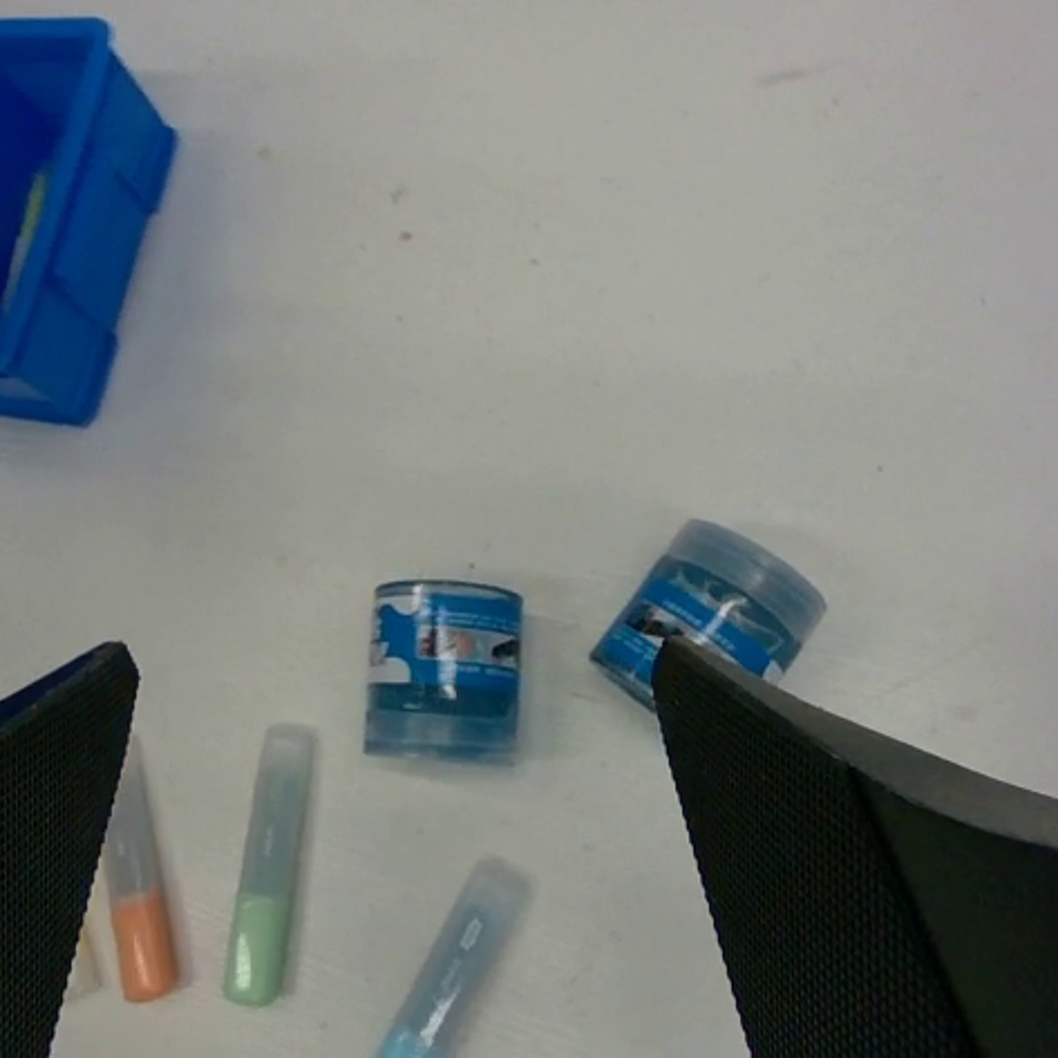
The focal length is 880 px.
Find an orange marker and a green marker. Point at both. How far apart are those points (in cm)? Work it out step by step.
Orange marker: pixel (133, 868), depth: about 41.0 cm
Green marker: pixel (287, 754), depth: about 40.9 cm
Offset across the image: about 9.1 cm
Depth offset = 41.0 - 40.9 = 0.1 cm
Total distance = sqrt(offset across the image^2 + depth offset^2) = sqrt(9.1^2 + 0.1^2) = 9.1 cm
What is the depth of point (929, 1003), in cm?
7.2
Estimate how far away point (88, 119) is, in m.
0.433
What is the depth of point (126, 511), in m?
0.467
